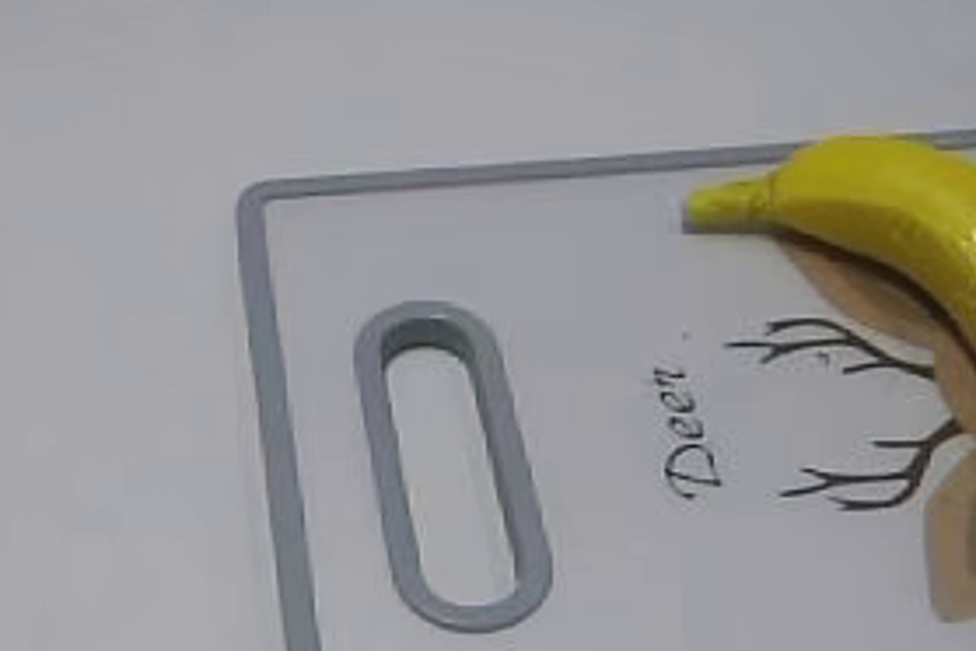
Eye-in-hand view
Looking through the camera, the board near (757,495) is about 44 centimetres away.
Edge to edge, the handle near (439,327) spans 4 centimetres.
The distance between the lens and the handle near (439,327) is 48 centimetres.
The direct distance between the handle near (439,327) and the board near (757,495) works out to 10 centimetres.
